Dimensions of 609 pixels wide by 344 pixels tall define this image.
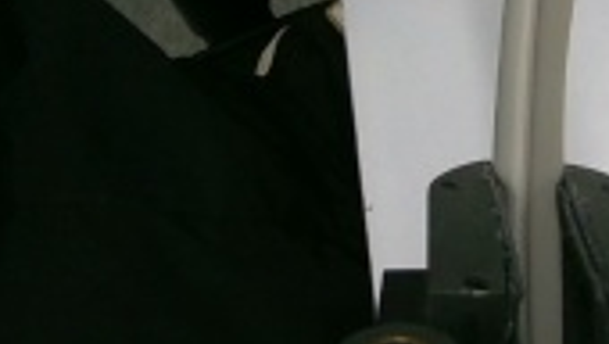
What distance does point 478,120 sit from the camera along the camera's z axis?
0.729ft

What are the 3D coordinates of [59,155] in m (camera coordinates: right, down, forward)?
(-0.087, -0.006, 0.305)

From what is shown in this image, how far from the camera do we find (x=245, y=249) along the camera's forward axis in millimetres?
288

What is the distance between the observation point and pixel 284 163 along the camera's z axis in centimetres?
31.8

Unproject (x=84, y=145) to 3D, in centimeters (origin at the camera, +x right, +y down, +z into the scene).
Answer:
(-7.9, -1.0, 30.7)

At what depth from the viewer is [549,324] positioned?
0.091 m

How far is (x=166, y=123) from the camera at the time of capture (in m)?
0.314

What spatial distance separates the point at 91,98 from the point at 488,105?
16.4cm

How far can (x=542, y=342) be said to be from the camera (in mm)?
91

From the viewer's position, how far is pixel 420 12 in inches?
9.78

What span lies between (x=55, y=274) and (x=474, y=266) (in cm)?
22.1

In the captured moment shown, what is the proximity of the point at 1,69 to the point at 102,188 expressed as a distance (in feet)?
0.246

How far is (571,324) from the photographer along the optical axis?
0.087 meters

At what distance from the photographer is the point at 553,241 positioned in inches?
3.61

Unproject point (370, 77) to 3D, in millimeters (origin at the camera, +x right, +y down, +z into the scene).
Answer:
(22, -30, 247)

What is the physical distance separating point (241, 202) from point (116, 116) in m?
0.059

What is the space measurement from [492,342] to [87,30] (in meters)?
0.288
